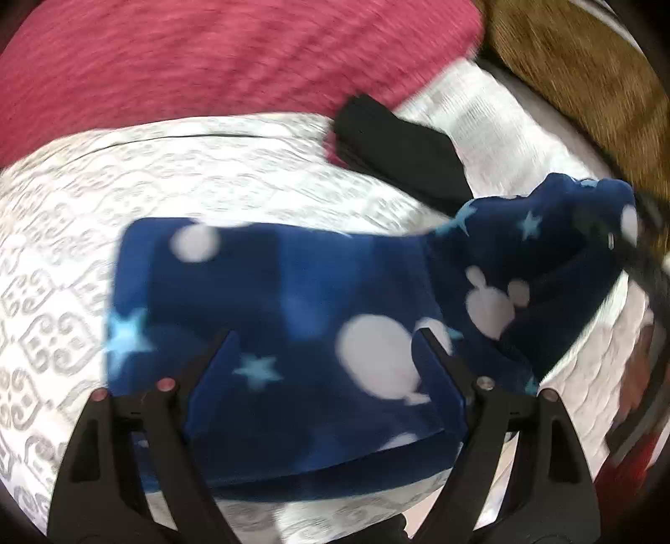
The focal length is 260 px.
How far is the point at <170, 406> to the point at <415, 165>? In centimeters, please. -> 45.3 cm.
I want to know how far the point at <269, 111> is from the point at <405, 229>. In centimeters, please. -> 32.5 cm.
Of the two, the point at <447, 114> and the point at <269, 111>, which one is farther back? -> The point at <447, 114>.
how far apart the point at <280, 213> and the point at <436, 351>
In centimeters, please. -> 27.1 cm.
Is the point at <170, 406> in excess of 5 cm from the lens? (yes/no) -> Yes.
